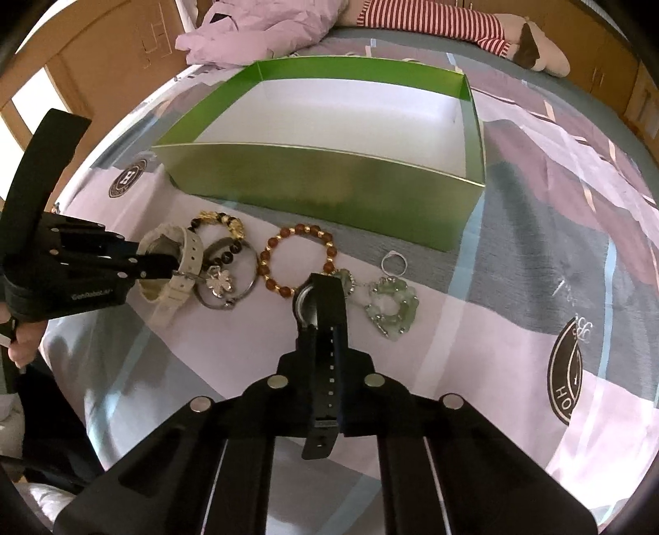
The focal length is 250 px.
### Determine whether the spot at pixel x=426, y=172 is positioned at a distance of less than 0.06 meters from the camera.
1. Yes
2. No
2.

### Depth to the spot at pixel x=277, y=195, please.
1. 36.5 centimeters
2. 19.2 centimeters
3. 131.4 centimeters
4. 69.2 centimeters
2.

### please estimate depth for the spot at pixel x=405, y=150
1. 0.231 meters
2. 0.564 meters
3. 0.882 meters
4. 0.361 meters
1.

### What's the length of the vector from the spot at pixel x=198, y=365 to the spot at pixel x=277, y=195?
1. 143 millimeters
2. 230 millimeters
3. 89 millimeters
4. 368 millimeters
1.

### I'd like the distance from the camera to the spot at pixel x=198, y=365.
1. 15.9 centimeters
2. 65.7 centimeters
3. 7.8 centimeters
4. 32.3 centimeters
1.

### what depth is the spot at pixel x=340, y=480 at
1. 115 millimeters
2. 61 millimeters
1.

